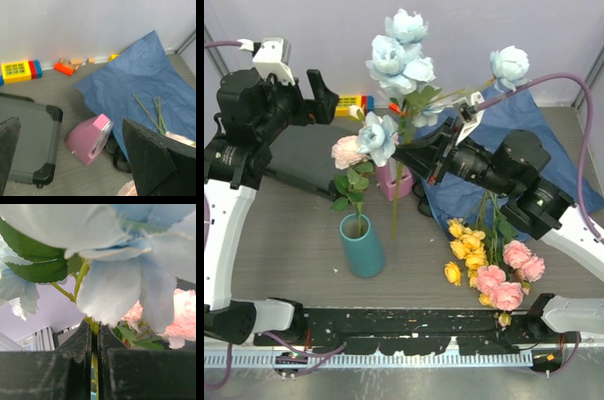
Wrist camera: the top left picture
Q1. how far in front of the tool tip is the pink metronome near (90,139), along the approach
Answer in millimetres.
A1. The pink metronome near (90,139) is 127 mm ahead.

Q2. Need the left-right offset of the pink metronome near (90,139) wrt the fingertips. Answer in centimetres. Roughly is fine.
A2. Roughly 5 cm to the right for the pink metronome near (90,139).

